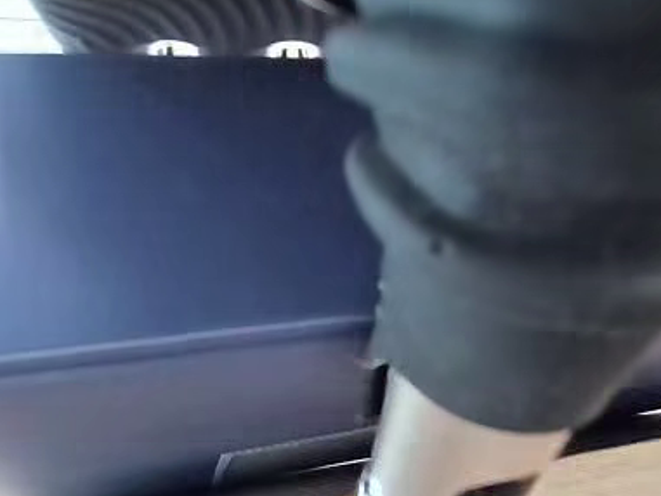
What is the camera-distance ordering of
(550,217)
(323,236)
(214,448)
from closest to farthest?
(550,217) < (323,236) < (214,448)

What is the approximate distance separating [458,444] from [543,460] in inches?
0.51

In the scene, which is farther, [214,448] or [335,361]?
[214,448]

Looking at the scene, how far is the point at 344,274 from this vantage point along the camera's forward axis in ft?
0.307

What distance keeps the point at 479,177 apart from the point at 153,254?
0.196ft

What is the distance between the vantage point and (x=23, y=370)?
0.082 m

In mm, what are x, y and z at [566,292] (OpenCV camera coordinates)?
(28, 5, 64)

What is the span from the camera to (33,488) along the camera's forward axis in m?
0.116

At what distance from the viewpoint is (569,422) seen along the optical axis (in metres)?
0.073

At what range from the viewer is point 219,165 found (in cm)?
9.9

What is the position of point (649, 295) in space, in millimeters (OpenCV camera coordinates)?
(38, 6, 64)

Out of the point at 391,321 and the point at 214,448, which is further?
the point at 214,448

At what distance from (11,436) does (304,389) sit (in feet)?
0.184

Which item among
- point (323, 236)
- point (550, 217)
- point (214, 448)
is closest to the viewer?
point (550, 217)

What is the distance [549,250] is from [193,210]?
0.204 feet

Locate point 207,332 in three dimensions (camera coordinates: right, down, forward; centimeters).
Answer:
(-2.2, 1.5, 9.3)

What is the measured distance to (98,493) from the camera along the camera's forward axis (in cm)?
13.5

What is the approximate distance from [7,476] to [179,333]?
0.187ft

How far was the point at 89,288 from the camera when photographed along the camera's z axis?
92 mm

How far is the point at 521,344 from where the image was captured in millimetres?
70

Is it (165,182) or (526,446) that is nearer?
(526,446)

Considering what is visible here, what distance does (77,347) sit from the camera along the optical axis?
0.086 m

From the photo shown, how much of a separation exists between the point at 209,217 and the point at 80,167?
2.6cm
